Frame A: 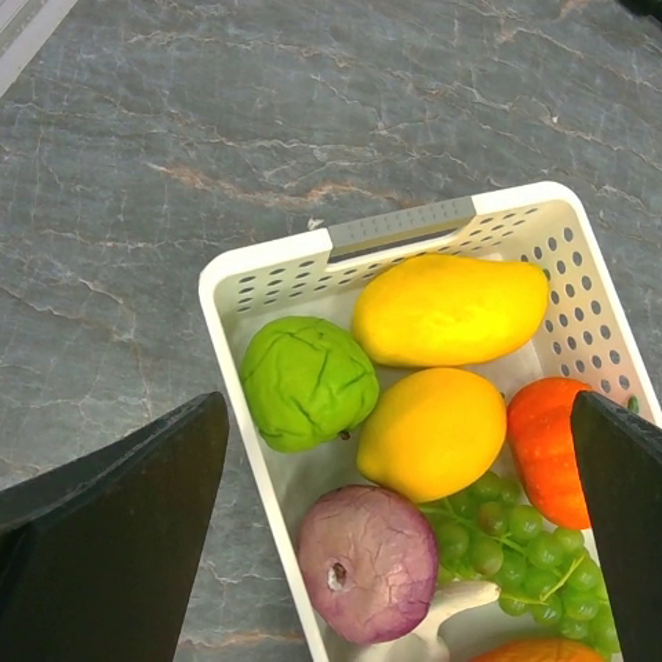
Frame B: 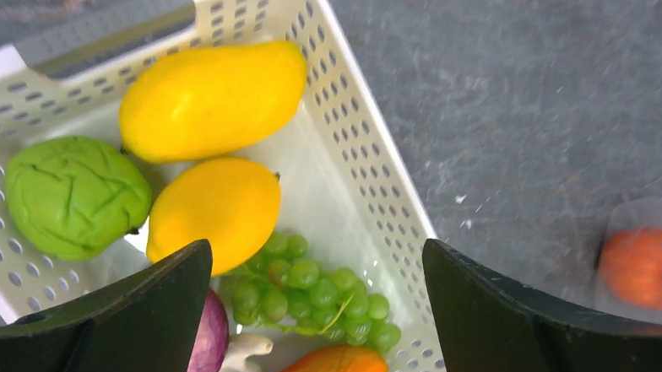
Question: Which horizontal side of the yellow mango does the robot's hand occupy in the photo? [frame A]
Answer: left

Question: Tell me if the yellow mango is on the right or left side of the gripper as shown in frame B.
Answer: left

